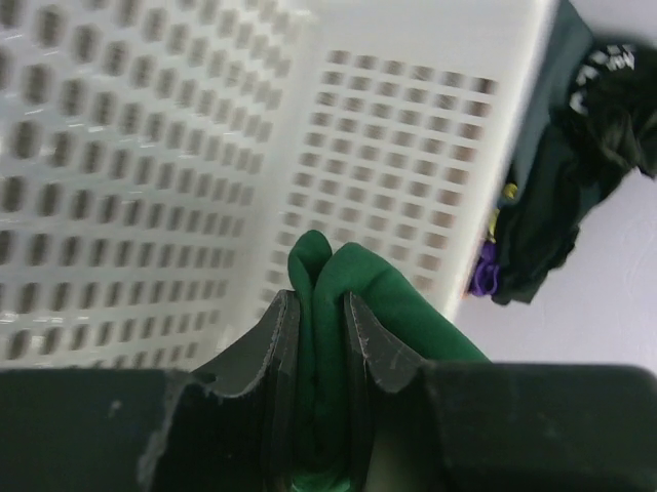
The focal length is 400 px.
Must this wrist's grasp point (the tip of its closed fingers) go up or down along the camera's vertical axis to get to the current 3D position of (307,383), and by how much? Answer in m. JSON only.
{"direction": "down", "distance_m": 0.019}

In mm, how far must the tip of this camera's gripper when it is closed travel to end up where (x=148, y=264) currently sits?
66

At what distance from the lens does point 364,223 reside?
22.2cm

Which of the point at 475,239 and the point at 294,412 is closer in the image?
the point at 294,412

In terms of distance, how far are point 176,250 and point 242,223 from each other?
4.4 cm

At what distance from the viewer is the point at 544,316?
28.95 inches

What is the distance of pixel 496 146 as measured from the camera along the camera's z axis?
19.3cm

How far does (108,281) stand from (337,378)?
3.39 inches

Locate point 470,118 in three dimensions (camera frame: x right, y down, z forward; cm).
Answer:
(6.9, -6.4, 19.7)

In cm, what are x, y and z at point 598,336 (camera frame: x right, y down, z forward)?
(47.1, 15.5, 69.7)

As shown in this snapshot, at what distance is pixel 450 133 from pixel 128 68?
0.145 metres

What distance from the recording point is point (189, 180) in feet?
0.542

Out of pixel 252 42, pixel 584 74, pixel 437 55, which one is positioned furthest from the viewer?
pixel 584 74

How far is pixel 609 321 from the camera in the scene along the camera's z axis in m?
0.688

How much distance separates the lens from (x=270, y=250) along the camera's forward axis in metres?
0.230

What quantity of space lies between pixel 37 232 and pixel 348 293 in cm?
9.7

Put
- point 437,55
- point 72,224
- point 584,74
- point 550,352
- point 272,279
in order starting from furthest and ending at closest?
1. point 550,352
2. point 584,74
3. point 272,279
4. point 437,55
5. point 72,224

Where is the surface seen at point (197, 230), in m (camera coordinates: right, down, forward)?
(-0.056, -0.008, 0.170)

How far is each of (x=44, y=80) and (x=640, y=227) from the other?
2.645 feet

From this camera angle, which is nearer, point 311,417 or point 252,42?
point 311,417

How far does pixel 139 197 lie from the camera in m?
0.148

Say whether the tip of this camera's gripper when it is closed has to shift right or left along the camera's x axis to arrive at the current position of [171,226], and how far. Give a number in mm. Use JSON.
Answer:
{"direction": "left", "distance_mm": 59}

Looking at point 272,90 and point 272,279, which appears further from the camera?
point 272,279

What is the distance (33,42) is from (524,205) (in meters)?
0.570

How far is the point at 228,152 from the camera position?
180 mm

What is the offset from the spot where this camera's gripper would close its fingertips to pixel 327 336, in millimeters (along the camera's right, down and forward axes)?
(3, 8, -29)

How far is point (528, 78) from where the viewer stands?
19.1 centimetres
